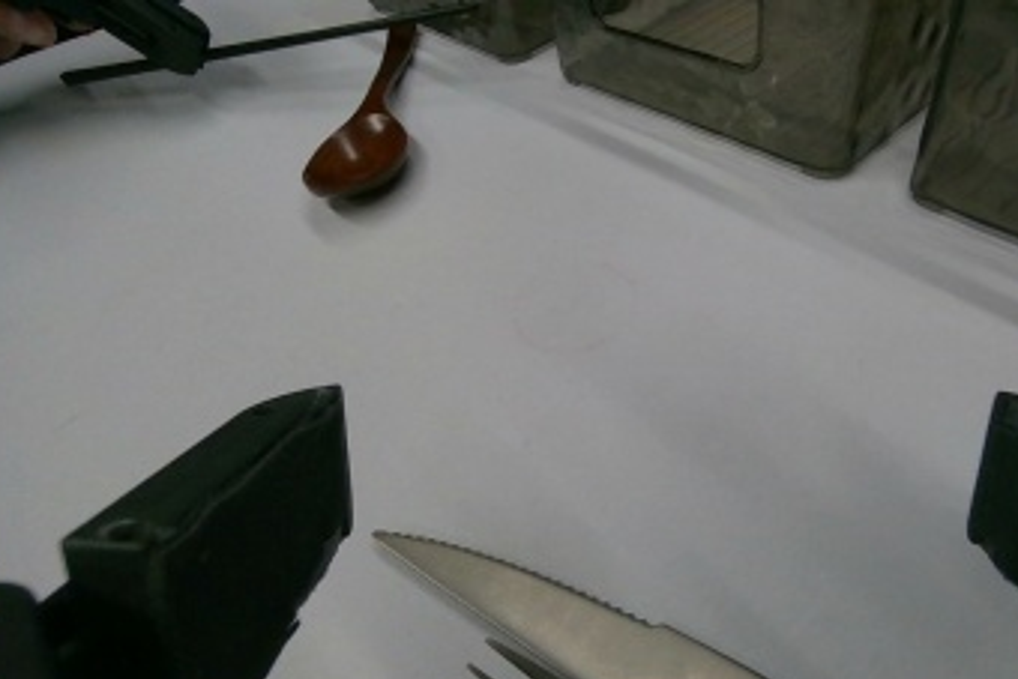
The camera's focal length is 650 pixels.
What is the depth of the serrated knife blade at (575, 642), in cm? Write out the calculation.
Physical size ≈ 1.6 cm
Opposite edges: (563, 673), (594, 598)
Size in the image = √((594 - 563)² + (673 - 598)²) = 81 px
Depth = focal length · physical size / size in the image = 650 · 1.6 / 81 = 12.8 cm
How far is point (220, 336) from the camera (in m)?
0.219
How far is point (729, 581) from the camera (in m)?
0.141
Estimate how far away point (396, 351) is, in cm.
20.2
